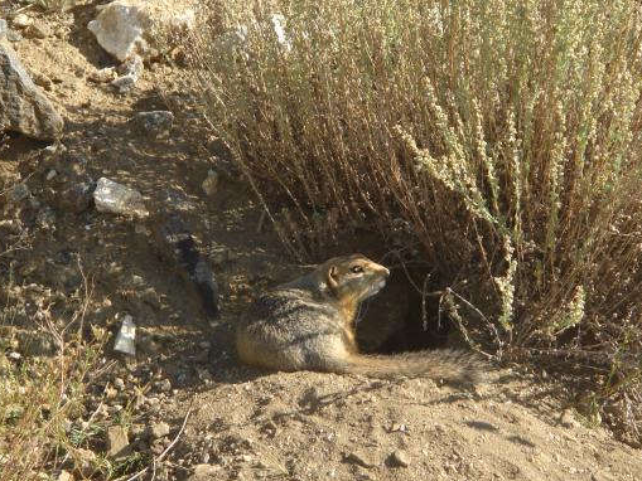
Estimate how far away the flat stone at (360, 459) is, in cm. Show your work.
Opposite edges: (345, 453), (377, 465)
True size: about 13.7 cm
Size in pixels = sqrt((377 - 345)^2 + (465 - 453)^2) = 34 px
Focal length: about 950 px
Depth = focal length * true size / size in pixels = 950 * 13.7 / 34 = 382.8 cm
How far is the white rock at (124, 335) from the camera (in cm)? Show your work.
Opposite edges: (127, 315), (126, 355)
True size: about 19.6 cm
Size in pixels = sqrt((127 - 126)^2 + (355 - 315)^2) = 40 px
Depth = focal length * true size / size in pixels = 950 * 19.6 / 40 = 465.5 cm
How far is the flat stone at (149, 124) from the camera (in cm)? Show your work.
Opposite edges: (130, 120), (174, 120)
True size: about 25.2 cm
Size in pixels = 174 - 130 = 44 px
Depth = focal length * true size / size in pixels = 950 * 25.2 / 44 = 544.1 cm
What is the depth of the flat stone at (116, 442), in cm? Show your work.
Opposite edges: (116, 425), (116, 456)
True size: about 13.3 cm
Size in pixels = 456 - 425 = 31 px
Depth = focal length * true size / size in pixels = 950 * 13.3 / 31 = 407.6 cm
